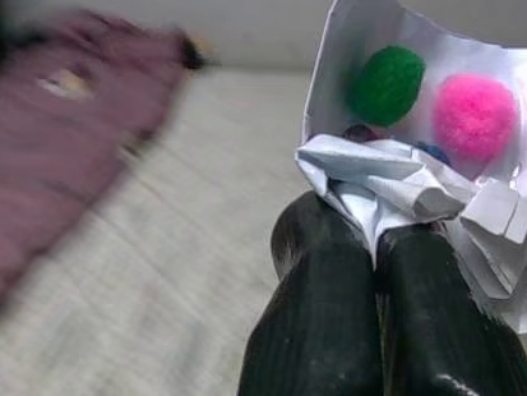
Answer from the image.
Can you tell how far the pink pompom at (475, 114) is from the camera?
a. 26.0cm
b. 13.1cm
b
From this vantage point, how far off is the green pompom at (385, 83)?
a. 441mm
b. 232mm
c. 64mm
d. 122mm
d
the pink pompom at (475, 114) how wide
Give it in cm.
2.2cm
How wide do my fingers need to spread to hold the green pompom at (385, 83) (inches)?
0.6in
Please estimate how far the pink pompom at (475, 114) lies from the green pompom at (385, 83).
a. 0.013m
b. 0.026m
b
